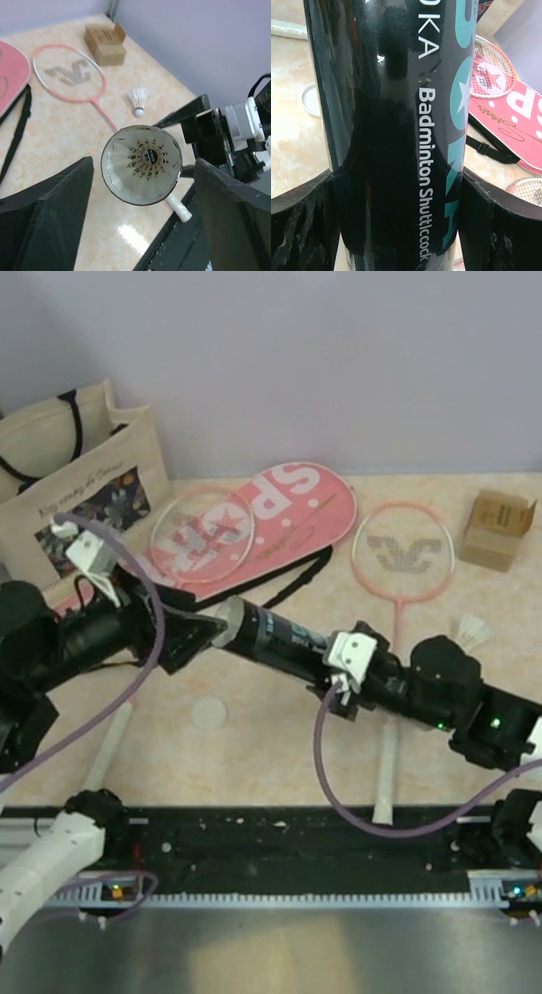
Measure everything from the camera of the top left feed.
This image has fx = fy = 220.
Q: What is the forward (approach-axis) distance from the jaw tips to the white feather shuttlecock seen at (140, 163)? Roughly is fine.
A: 0.03 meters along the approach axis.
